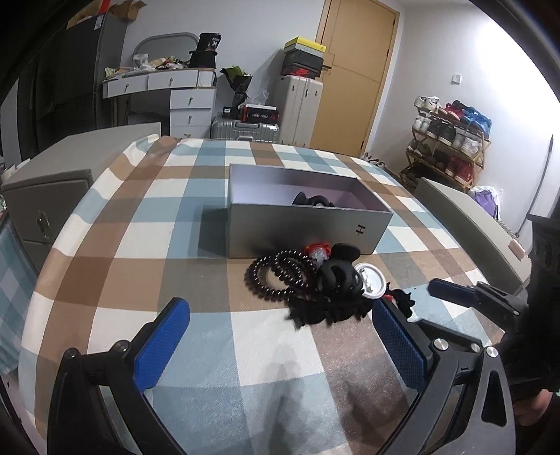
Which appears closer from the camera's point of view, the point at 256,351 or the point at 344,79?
the point at 256,351

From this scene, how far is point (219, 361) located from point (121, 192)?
0.304 meters

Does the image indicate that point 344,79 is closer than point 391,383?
No

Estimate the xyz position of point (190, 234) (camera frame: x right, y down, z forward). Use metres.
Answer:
(-0.104, -0.006, 0.233)

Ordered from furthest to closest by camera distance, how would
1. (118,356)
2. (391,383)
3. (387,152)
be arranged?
(387,152), (391,383), (118,356)

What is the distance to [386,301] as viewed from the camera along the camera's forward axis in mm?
98

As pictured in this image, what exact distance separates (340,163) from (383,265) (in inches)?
15.45

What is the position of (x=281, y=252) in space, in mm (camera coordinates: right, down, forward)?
(1, 13, 213)

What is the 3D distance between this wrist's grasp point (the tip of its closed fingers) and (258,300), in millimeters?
60

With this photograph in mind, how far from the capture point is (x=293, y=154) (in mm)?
533

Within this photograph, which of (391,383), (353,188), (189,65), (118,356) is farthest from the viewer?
(189,65)

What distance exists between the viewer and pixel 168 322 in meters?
0.083

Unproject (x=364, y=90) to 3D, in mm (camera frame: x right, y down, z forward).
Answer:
(929, -1661, 1846)

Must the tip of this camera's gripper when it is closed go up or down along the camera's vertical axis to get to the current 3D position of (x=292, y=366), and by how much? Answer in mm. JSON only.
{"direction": "down", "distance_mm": 61}

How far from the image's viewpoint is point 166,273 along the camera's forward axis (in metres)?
0.184

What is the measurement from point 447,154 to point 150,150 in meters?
1.784

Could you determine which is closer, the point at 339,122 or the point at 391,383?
the point at 391,383

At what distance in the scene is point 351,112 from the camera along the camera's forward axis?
2.023 meters

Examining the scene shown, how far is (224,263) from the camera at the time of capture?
0.210m

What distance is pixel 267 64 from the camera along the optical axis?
1541 millimetres

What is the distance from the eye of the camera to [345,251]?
19.5cm

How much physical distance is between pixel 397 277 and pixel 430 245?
0.490ft

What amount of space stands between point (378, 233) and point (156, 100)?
215.9cm

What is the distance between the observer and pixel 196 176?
34.7cm

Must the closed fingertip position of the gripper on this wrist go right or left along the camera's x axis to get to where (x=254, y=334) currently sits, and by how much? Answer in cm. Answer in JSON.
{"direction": "left", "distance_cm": 2.1}

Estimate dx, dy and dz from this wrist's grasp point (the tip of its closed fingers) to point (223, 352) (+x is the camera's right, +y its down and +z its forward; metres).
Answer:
(-0.043, 0.050, 0.010)

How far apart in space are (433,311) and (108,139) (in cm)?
70.7
